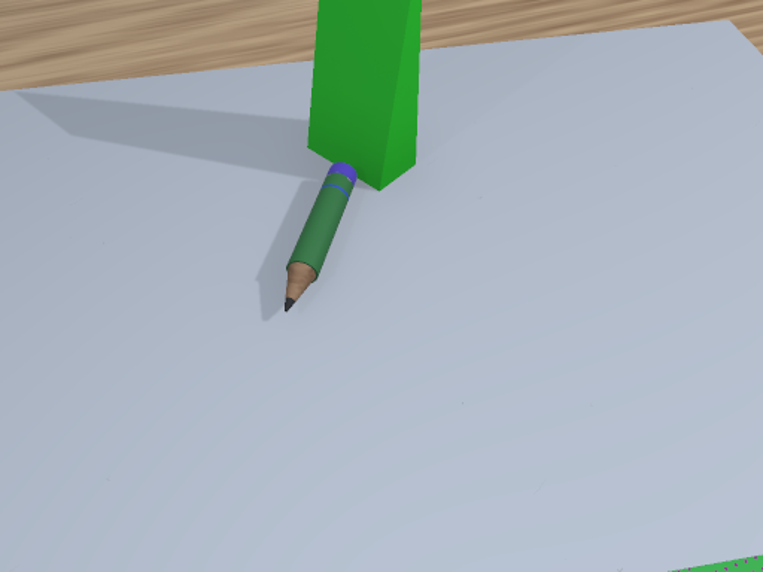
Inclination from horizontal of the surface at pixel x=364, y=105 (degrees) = 77 deg
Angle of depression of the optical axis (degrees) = 50 deg
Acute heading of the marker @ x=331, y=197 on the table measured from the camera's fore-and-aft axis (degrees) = 14 deg
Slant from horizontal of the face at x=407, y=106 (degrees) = 90 deg
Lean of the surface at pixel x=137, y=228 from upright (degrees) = 90 deg
